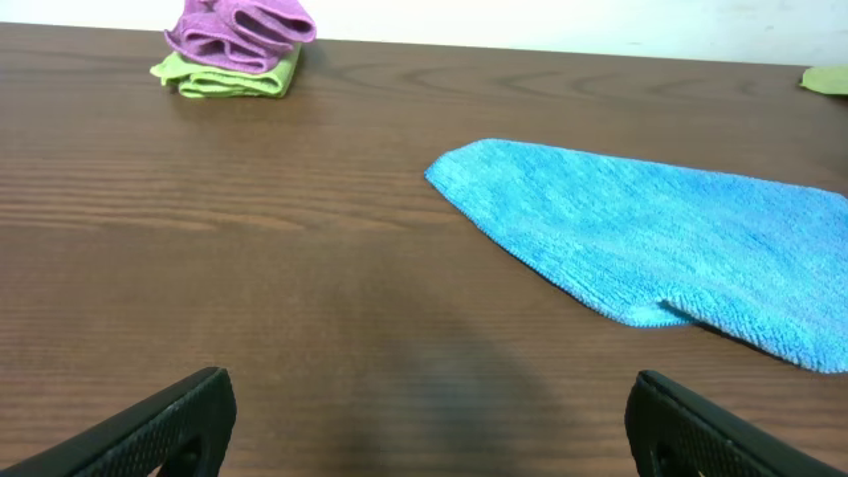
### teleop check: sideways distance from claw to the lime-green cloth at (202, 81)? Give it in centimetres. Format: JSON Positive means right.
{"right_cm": -22.0}

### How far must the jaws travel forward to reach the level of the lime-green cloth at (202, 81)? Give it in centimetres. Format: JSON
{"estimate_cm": 37.0}

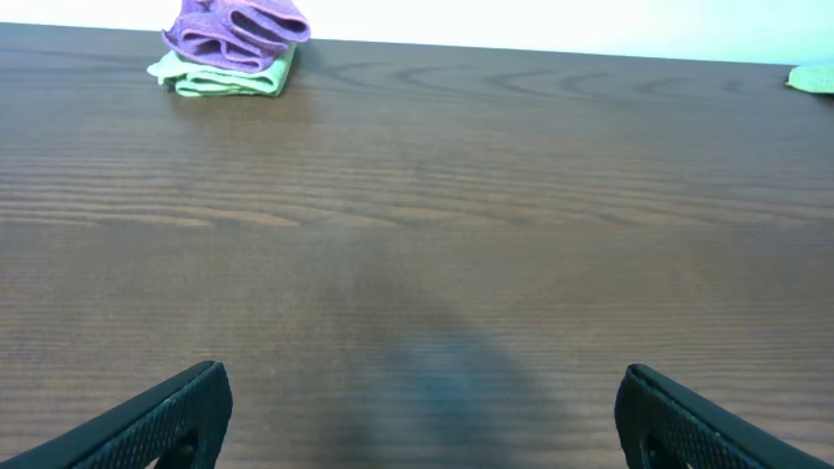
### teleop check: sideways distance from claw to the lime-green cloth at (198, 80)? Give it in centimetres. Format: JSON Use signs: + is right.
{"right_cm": -22.0}

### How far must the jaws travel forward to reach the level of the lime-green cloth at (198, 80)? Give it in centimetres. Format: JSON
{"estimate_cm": 37.1}

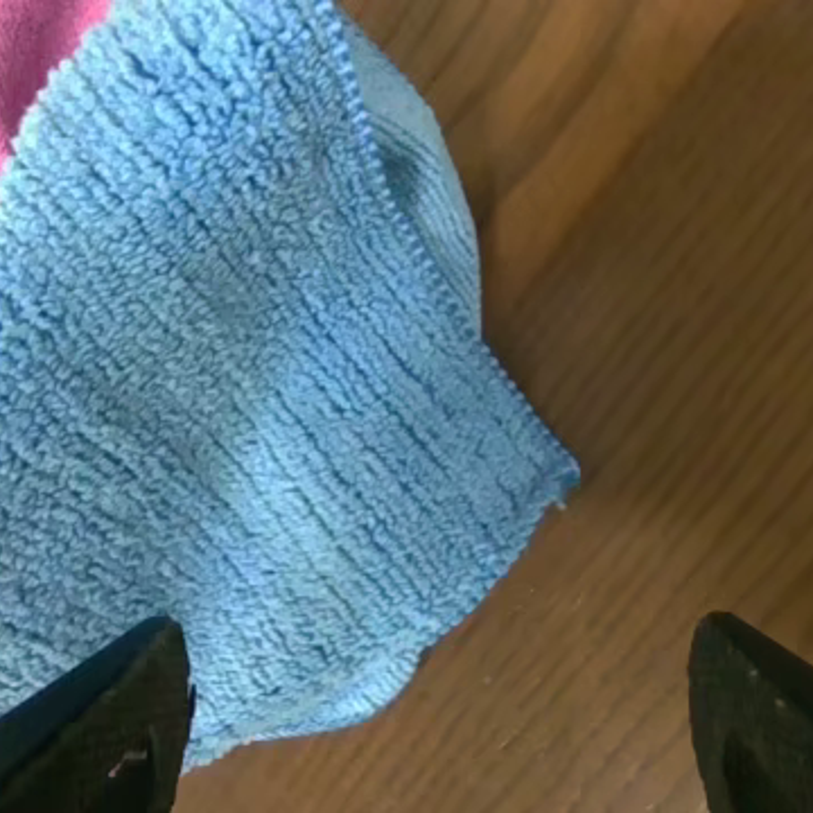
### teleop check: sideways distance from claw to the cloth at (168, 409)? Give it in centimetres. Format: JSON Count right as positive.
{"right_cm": -4.5}

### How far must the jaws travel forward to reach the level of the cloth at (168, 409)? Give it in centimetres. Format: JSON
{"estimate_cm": 4.2}

